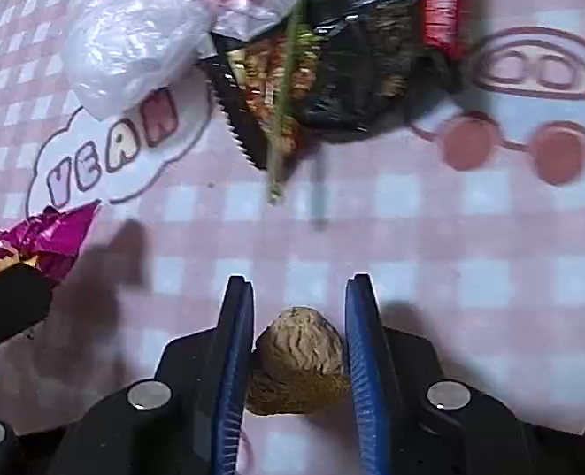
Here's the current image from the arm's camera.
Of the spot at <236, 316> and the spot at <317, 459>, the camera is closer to the spot at <236, 316>.
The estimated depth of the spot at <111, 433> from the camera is 7.4 centimeters.
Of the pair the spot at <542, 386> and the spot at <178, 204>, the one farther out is the spot at <178, 204>.
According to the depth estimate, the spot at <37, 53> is 24.7 centimeters from the camera.
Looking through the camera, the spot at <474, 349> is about 12.6 centimeters away.
